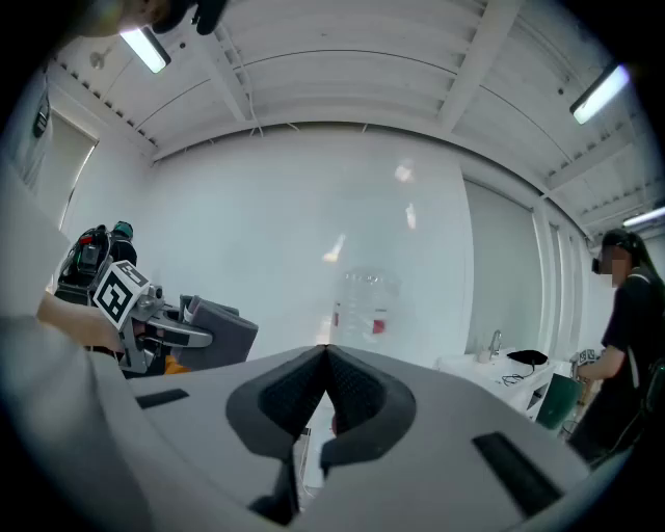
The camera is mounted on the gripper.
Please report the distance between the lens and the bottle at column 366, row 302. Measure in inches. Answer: 22.5
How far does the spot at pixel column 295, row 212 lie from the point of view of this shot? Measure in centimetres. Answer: 105.1
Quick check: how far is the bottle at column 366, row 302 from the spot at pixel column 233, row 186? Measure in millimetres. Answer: 1376
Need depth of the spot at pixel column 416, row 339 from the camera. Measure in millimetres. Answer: 900
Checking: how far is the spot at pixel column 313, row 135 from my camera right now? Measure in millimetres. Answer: 1146
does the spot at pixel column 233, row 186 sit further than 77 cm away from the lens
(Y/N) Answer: Y
